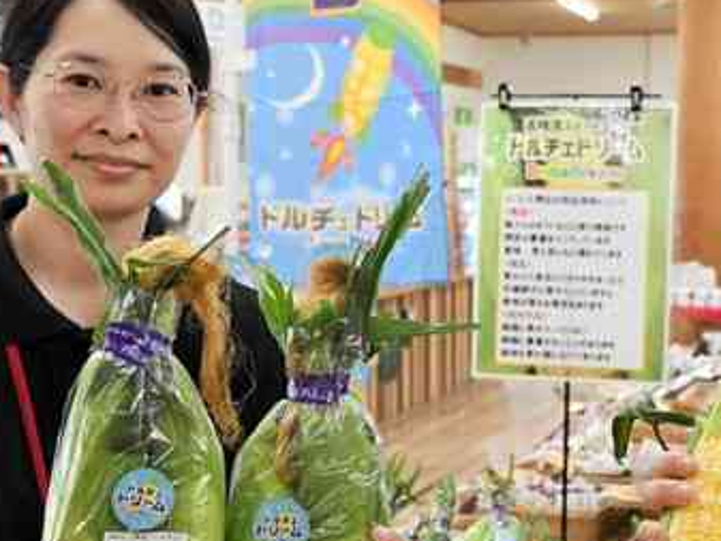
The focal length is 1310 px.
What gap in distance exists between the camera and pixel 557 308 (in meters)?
2.76

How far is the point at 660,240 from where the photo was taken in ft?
8.97

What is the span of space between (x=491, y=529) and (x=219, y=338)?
5.86 feet

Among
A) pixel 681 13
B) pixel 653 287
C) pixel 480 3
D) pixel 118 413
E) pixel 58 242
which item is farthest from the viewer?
pixel 480 3

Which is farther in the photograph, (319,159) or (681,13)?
(681,13)

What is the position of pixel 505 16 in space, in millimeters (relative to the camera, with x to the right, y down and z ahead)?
(1870, -3259, 16834)

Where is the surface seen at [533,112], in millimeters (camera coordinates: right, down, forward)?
(376, -343, 2831)

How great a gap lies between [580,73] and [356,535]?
17.9 metres

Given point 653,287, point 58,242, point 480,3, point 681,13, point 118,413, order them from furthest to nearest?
point 480,3
point 681,13
point 653,287
point 58,242
point 118,413

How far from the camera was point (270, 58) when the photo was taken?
2995 millimetres

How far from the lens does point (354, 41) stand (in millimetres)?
2990

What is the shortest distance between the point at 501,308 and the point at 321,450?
5.43ft

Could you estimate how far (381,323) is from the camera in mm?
1279

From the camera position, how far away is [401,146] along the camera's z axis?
311 cm

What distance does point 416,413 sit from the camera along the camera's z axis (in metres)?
9.74

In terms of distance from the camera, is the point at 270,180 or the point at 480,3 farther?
the point at 480,3

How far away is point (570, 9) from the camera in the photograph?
16.0 m

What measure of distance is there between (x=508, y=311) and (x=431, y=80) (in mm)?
677

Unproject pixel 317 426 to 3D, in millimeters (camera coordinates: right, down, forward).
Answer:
(-38, 142, 1203)

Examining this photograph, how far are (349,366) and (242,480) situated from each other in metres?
0.14

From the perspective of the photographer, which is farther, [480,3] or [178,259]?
[480,3]

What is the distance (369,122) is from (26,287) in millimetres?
1654

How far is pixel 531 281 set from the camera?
2.78 m
